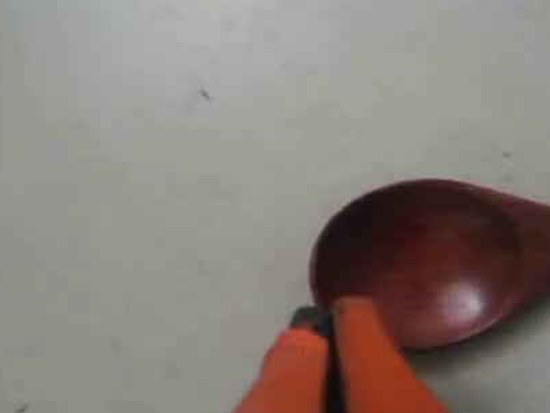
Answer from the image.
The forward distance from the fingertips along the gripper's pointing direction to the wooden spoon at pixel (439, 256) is 43 mm.
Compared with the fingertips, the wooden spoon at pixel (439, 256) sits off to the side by 26 mm to the right.
